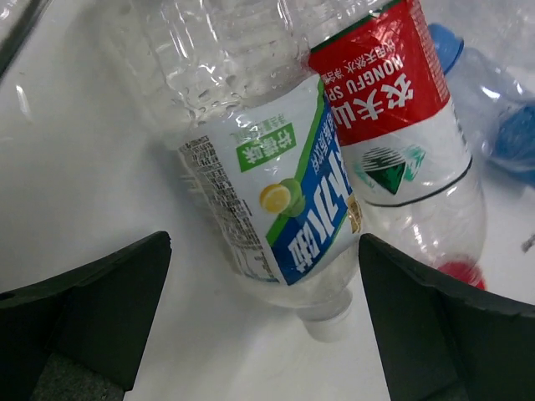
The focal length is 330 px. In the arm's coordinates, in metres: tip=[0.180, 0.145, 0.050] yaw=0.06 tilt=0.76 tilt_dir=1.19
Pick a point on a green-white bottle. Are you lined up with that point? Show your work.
Green-white bottle: at (276, 191)
Spot straight below the gripper: (262, 240)
Error right in the image ≈ -0.003 m
Error up in the image ≈ 0.026 m
Image right, in the arm's axes = (cos(yaw), sin(yaw)) = (cos(0.06), sin(0.06)) = (0.998, 0.060)
Image up, in the arm's axes = (-sin(yaw), cos(yaw)) = (-0.060, 0.998)
Move = error right × image right + error up × image up = -0.003 × (0.998, 0.060) + 0.026 × (-0.060, 0.998) = (-0.005, 0.026) m
New position = tip + move = (0.180, 0.145) + (-0.005, 0.026) = (0.175, 0.171) m
Distance to move = √((-0.005)² + 0.026²) = 0.026 m
Lined up (within 0.02 m)? 0.026 ≥ 0.02, so no
